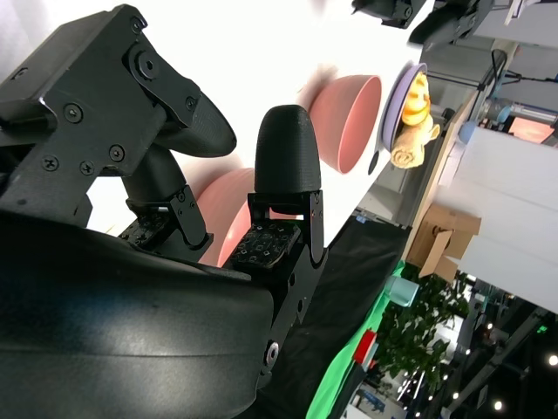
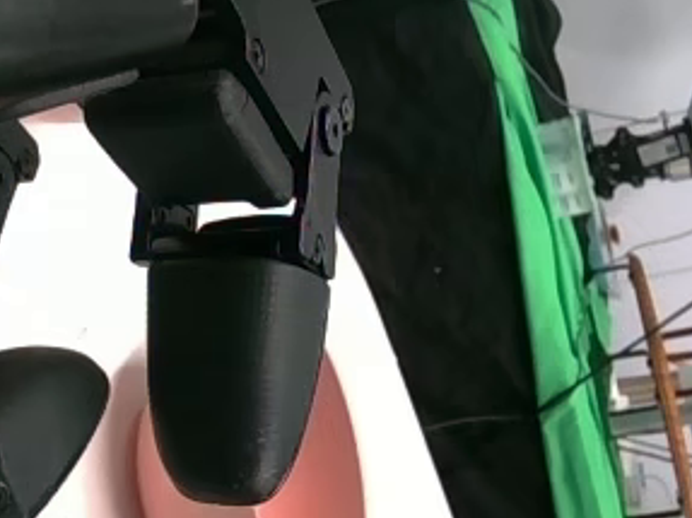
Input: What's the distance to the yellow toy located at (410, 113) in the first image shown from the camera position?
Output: 0.668 metres
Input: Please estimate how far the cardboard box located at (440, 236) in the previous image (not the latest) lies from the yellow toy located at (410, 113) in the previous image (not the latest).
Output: 1.520 metres
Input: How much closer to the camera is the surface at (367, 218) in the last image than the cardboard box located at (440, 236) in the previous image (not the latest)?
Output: 0.956 metres
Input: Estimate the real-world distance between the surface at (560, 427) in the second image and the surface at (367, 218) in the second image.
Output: 0.326 metres
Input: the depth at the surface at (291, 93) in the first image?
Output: 0.367 metres
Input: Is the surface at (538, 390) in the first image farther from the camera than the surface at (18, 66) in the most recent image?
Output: yep
